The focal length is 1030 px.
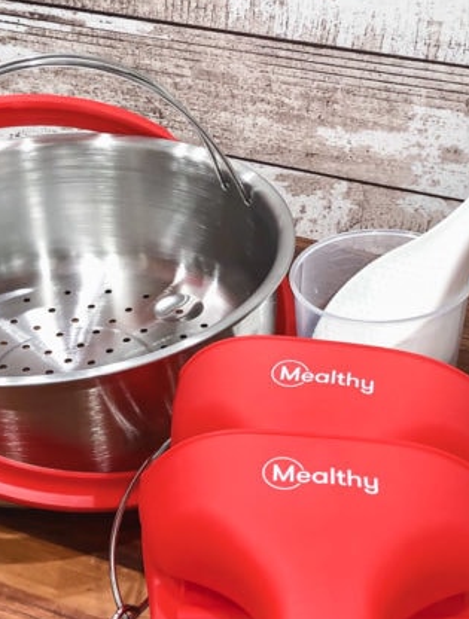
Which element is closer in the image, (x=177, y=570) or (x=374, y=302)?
(x=177, y=570)

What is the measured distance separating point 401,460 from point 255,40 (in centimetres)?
43

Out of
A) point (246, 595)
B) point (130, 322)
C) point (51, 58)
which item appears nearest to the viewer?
point (246, 595)

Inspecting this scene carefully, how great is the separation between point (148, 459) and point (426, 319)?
17 cm

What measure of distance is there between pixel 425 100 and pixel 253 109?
134mm

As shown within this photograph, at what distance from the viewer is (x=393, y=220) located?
0.78 m

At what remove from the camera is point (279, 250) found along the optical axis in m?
0.58

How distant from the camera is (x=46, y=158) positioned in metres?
0.69

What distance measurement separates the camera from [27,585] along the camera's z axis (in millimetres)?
533

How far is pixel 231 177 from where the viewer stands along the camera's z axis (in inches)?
25.1

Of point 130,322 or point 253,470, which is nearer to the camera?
point 253,470

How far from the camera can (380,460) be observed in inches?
16.3

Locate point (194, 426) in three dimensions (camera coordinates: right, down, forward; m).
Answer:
(-0.02, 0.05, 0.46)

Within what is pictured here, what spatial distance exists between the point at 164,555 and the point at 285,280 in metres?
0.23

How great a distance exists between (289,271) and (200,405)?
0.60 feet

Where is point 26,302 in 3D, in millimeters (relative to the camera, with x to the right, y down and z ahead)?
(-142, -5, 703)

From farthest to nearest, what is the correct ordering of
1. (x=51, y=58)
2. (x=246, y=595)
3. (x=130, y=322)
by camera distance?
(x=130, y=322) > (x=51, y=58) > (x=246, y=595)

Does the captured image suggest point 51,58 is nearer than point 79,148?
Yes

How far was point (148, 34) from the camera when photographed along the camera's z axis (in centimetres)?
79

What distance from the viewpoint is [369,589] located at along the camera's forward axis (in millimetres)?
385

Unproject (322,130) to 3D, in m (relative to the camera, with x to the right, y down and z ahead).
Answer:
(0.07, -0.13, 0.77)

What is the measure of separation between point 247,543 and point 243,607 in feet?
0.11

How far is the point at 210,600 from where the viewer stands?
43 cm
